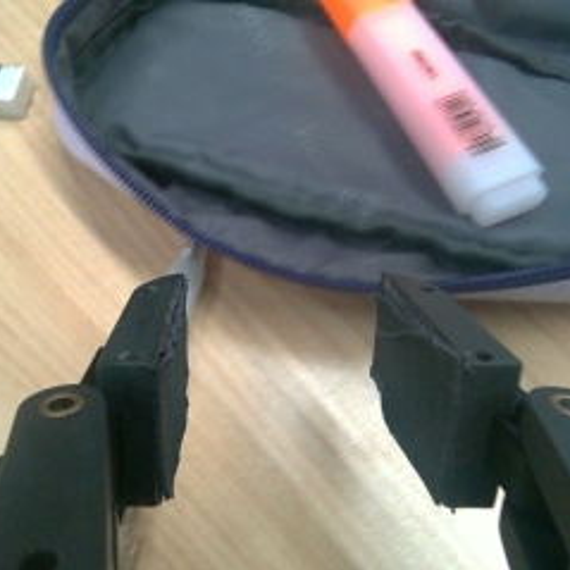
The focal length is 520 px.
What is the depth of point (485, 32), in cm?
19.6
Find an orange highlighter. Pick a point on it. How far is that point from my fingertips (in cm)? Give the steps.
Where the fingertips would meet: at (278, 315), depth ≈ 11.2 cm
Orange highlighter: at (432, 101), depth ≈ 15.8 cm
Forward = object depth − fingertip depth = 15.8 − 11.2 = 4.6 cm
Right of the fingertips ≈ 5.1 cm
Down from the fingertips ≈ -6.3 cm
Distance = √(forward² + right² + down²) = √(4.6² + 5.1² + (-6.3)²) = 9.3 cm
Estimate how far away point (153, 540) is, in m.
0.131
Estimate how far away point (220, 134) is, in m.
0.178
